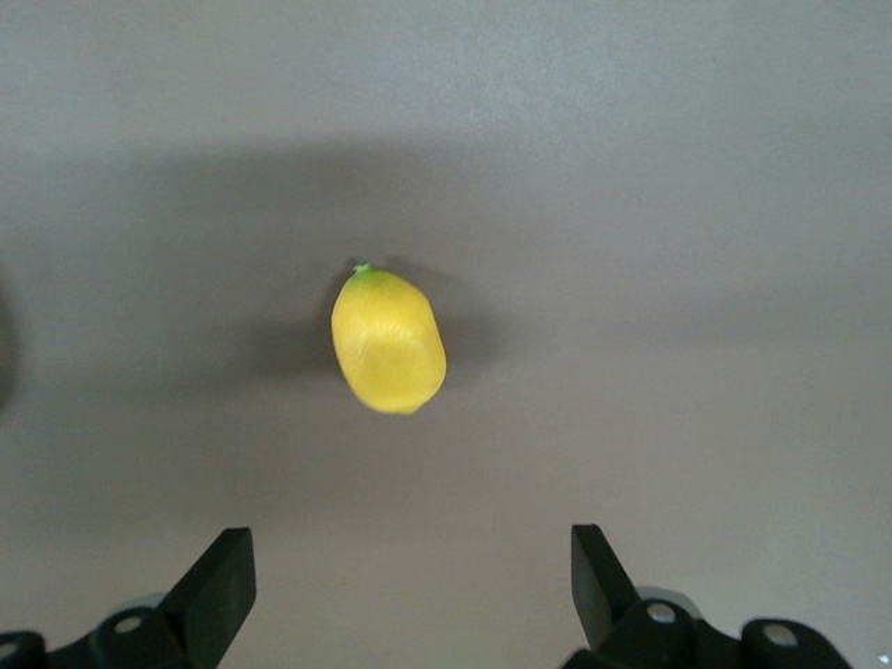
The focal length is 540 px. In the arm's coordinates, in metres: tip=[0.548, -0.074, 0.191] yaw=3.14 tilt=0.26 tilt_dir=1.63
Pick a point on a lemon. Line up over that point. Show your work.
Lemon: at (388, 339)
Spot straight below the gripper: (422, 347)
Gap right in the picture ≈ -0.018 m
Gap up in the picture ≈ 0.006 m
Picture right, in the arm's axes = (cos(yaw), sin(yaw)) = (cos(3.14), sin(3.14)) = (-1.000, 0.002)
Picture up, in the arm's axes = (-sin(yaw), cos(yaw)) = (-0.002, -1.000)
Move = gap right * picture right + gap up * picture up = -0.018 * (-1.000, 0.002) + 0.006 * (-0.002, -1.000) = (0.018, -0.006) m
Target = tip + move = (0.548, -0.074) + (0.018, -0.006) = (0.566, -0.080) m
Distance to move = sqrt(0.018^2 + (-0.006)^2) = 0.019 m
Already lined up (within 0.02 m)? 0.019 < 0.02, so yes
